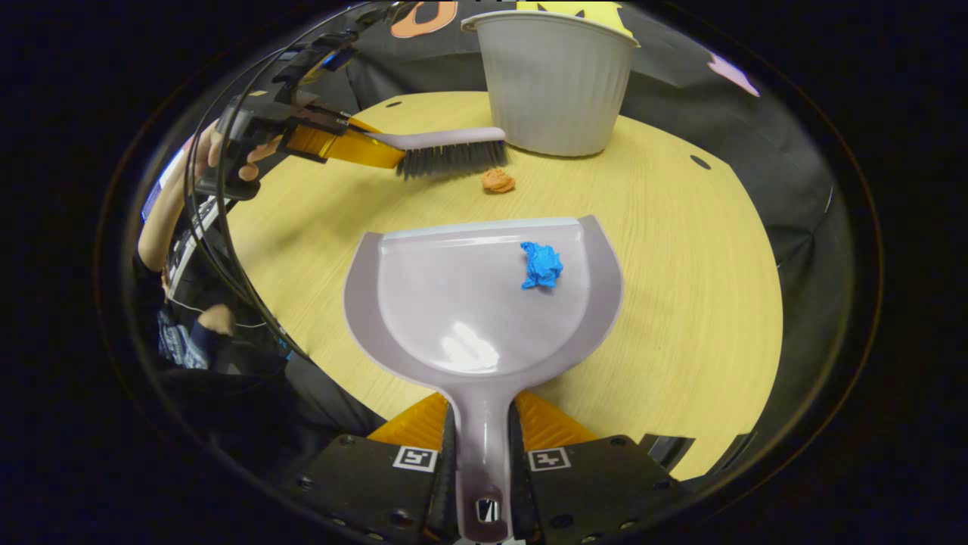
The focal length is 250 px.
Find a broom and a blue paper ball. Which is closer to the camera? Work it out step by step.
Broom: at (446, 150), depth ≈ 19.8 cm
Blue paper ball: at (542, 265), depth ≈ 14.2 cm
Compare the depths: 14.2 < 19.8
Closer to the camera: blue paper ball
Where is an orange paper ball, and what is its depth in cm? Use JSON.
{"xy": [497, 181], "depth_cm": 18.9}
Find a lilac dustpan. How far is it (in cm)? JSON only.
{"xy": [469, 318], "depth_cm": 15.6}
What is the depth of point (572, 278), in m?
0.16
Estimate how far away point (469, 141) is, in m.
0.19
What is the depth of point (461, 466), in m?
0.09
